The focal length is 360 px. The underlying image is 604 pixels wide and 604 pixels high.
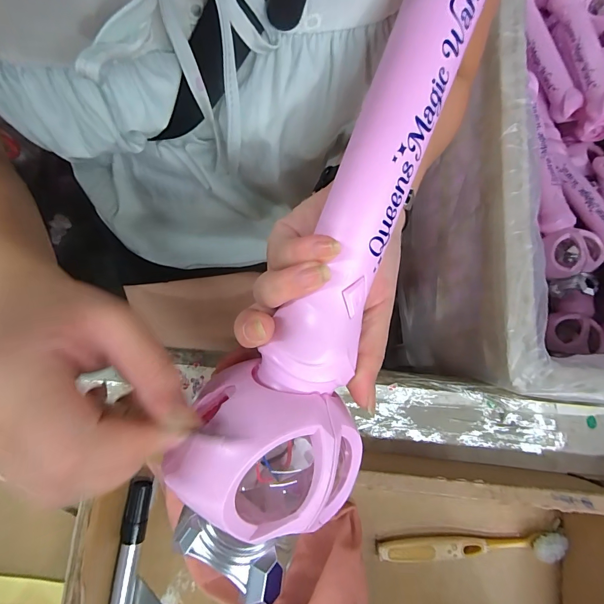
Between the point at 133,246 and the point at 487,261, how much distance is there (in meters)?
0.343

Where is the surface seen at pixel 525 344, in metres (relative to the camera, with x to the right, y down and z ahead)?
(0.169, 0.032, 0.269)

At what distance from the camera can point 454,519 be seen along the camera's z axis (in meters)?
0.271

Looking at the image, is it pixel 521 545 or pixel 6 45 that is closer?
pixel 6 45

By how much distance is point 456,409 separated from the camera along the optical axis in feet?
0.960

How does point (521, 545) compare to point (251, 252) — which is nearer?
point (521, 545)

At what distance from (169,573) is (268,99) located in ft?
1.107

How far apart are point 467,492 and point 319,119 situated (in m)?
0.257

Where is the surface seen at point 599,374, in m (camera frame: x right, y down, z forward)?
(0.221, 0.054, 0.264)

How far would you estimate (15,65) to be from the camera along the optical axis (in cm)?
17.8

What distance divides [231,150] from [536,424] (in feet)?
1.052

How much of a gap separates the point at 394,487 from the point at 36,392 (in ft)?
0.678

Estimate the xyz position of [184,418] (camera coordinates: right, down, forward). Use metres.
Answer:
(-0.047, 0.047, 0.142)

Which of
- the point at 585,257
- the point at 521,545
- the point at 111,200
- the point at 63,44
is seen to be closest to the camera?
the point at 63,44

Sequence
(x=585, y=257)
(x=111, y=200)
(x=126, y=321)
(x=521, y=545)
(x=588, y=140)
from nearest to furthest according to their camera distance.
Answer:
(x=126, y=321) → (x=521, y=545) → (x=111, y=200) → (x=585, y=257) → (x=588, y=140)

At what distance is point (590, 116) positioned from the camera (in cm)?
55.1

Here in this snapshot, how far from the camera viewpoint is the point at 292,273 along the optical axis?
0.542 feet

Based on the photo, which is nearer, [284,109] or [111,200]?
[284,109]

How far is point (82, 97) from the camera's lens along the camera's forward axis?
7.60 inches

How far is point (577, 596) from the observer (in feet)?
0.827

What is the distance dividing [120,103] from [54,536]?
1.021ft

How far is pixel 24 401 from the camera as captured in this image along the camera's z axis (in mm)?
116

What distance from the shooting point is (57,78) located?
0.603 ft
